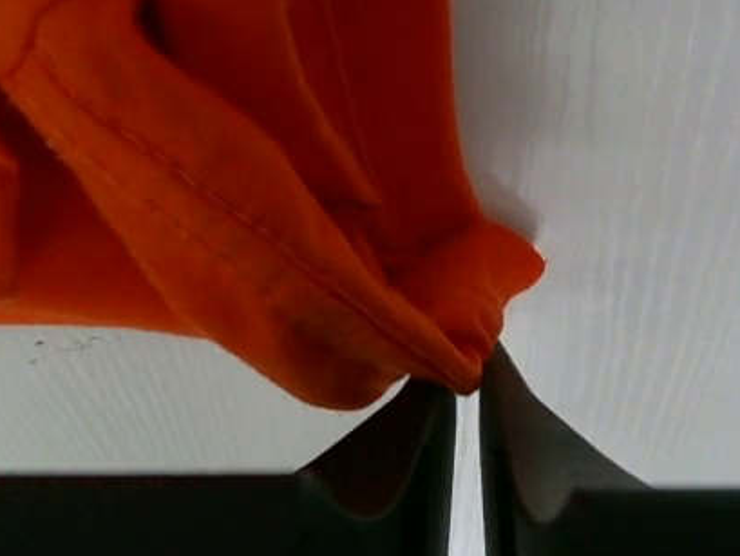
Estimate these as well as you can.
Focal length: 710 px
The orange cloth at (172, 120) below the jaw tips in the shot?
no
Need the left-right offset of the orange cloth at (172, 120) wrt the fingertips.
left 3cm
